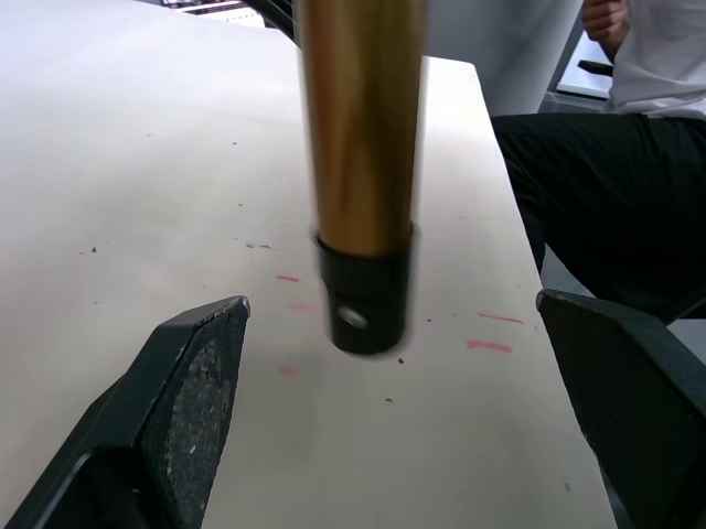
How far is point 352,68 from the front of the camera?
0.08 metres

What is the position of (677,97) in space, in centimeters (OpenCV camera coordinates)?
(55.6, -28.9, 73.8)

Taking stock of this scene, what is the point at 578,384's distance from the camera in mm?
87

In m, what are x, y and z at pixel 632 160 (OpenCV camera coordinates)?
(0.440, -0.166, 0.681)

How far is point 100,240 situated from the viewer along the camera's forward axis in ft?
0.73

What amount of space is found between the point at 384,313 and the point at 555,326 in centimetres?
4.0

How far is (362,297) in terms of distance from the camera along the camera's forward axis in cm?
10.8

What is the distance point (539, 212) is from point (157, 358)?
767mm

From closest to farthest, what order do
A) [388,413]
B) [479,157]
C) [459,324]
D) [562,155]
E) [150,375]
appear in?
[150,375] < [388,413] < [459,324] < [479,157] < [562,155]

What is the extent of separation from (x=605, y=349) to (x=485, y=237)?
19.6 centimetres

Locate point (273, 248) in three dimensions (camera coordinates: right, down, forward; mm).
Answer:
(-44, -9, 233)

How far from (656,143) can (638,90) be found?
0.19 metres

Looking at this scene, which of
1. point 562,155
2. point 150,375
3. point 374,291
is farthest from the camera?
point 562,155

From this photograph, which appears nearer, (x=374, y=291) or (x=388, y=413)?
(x=374, y=291)

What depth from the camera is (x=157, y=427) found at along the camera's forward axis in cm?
5.8

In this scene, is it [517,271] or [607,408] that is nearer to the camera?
[607,408]

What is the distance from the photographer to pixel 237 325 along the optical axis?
0.315 feet

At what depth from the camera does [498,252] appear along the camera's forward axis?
10.12 inches

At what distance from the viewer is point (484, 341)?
19.9 cm

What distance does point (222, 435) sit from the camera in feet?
0.28

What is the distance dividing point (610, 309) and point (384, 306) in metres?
0.05

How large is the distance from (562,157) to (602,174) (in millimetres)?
70

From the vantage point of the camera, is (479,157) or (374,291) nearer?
(374,291)
